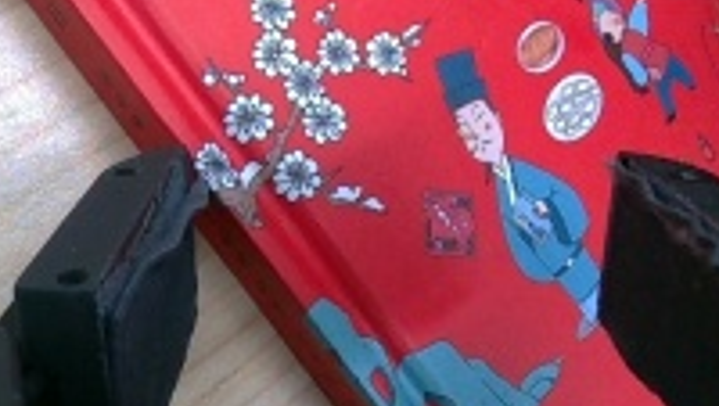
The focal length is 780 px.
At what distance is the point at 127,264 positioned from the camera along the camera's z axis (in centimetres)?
7.1

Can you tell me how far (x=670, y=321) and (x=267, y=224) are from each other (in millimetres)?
47

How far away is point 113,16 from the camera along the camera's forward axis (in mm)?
94

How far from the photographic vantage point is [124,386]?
6.8 cm

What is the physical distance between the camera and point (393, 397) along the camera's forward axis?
0.357 feet

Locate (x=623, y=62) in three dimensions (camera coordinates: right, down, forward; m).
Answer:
(0.050, -0.027, 0.150)

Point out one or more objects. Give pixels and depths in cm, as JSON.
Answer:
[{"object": "book", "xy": [569, 91], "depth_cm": 13.9}]

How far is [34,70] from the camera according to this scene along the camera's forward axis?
0.338 feet

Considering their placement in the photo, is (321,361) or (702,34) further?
(702,34)

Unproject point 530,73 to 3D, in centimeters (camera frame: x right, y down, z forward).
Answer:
(2.9, -2.2, 13.6)

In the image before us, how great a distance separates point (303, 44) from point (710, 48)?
0.10 metres

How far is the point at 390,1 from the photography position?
119mm

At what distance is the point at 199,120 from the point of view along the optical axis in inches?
3.68

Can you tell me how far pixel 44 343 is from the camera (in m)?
0.07

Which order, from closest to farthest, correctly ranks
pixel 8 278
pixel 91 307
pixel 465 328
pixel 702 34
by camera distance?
1. pixel 91 307
2. pixel 8 278
3. pixel 465 328
4. pixel 702 34

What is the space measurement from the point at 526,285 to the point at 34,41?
0.08 meters

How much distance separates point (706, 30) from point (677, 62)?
0.048ft

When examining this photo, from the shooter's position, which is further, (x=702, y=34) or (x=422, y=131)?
(x=702, y=34)
